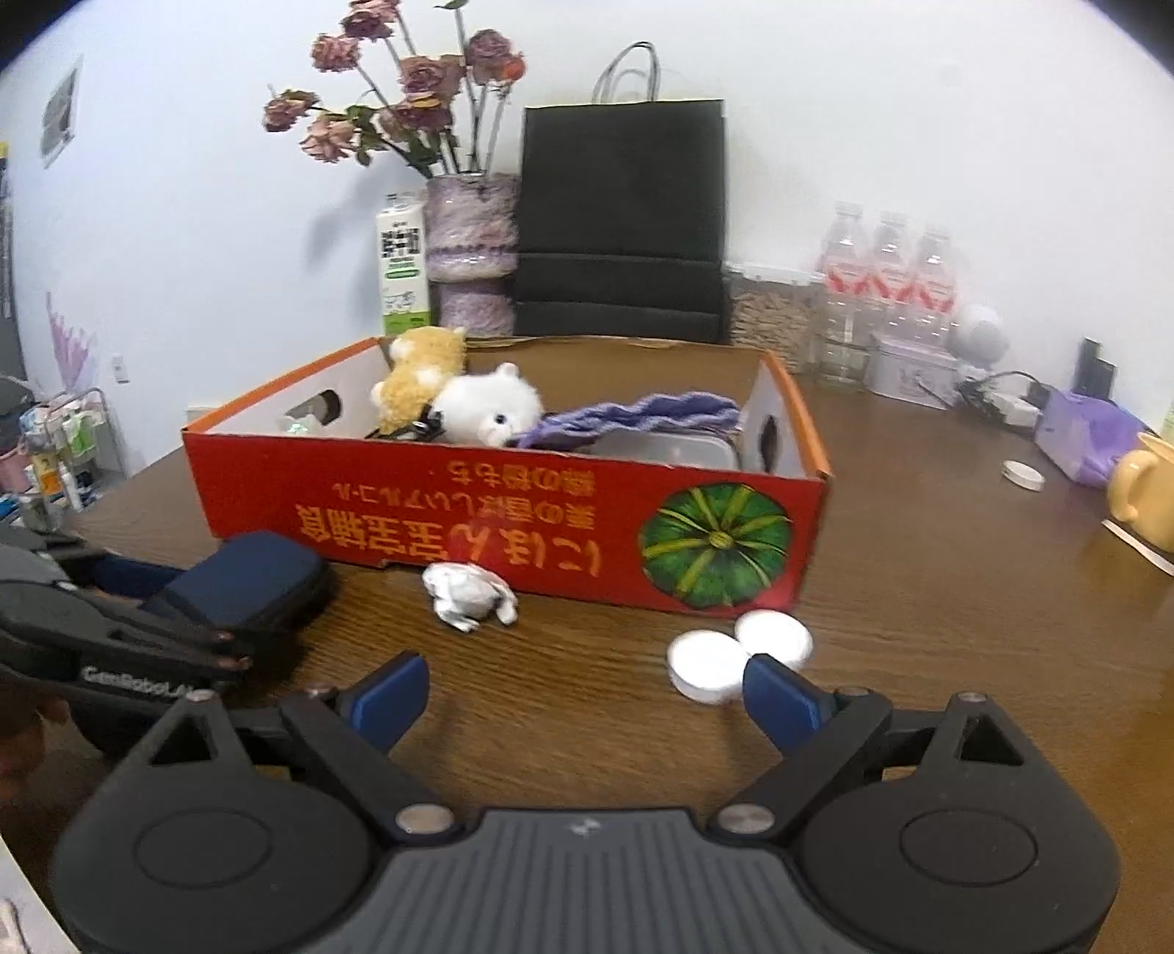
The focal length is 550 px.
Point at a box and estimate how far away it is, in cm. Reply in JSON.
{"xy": [564, 525], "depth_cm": 21.9}
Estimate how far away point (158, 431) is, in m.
1.182
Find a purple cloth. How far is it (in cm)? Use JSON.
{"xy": [658, 412], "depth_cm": 23.9}
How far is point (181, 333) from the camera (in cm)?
98.6
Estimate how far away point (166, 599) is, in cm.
19.1
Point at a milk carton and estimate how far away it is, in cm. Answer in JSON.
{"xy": [401, 223], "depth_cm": 65.1}
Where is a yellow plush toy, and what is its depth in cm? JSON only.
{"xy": [430, 356], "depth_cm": 37.2}
